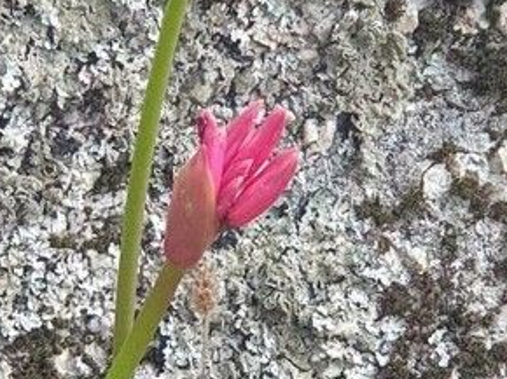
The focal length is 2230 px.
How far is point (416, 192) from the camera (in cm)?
137.6
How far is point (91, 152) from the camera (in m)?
1.320
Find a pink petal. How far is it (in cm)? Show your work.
Pixel: (264, 189)
Endpoints: (231, 226), (298, 152)
Apparent size = √((298 − 231)² + (226 − 152)²) = 100 px
Actual size ≈ 4.5 cm
Depth = focal length × actual size ÷ apparent size = 2230 × 4.5 ÷ 100 = 100.3 cm
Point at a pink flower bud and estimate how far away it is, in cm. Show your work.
Pixel: (228, 180)
Endpoints: (168, 261), (282, 109)
Apparent size = √((282 − 168)² + (261 − 109)²) = 190 px
Actual size ≈ 8.7 cm
Depth = focal length × actual size ÷ apparent size = 2230 × 8.7 ÷ 190 = 102.1 cm
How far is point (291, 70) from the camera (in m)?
1.344
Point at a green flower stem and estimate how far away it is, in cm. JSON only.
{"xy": [126, 285], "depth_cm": 112.7}
